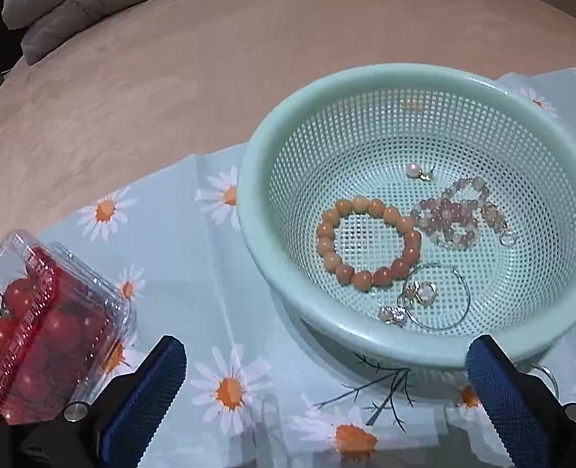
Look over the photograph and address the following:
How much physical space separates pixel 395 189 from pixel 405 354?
16.2cm

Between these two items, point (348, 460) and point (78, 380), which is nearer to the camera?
point (348, 460)

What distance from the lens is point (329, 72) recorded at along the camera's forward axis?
1.189ft

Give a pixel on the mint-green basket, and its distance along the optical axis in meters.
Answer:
[440, 75], 0.216 meters

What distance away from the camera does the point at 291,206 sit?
22.0 cm

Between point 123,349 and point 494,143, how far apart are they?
1.002 feet

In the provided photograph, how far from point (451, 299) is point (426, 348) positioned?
0.320 ft

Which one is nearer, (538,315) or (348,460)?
(538,315)

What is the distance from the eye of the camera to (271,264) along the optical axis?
0.478ft

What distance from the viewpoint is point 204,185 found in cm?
27.9

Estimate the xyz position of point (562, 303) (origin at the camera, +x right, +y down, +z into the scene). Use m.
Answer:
(0.113, 0.029, 0.112)

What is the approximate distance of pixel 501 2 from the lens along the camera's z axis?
48.5 centimetres

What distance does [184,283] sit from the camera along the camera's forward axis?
9.23 inches

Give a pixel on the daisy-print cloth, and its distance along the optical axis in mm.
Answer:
(235,439), 172 mm

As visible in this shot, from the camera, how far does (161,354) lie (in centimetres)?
9.9

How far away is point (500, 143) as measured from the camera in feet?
0.71

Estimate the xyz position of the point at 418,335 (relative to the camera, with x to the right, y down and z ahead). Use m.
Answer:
(0.047, 0.037, 0.119)

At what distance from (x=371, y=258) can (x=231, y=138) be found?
0.17m

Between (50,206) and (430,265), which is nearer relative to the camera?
(430,265)
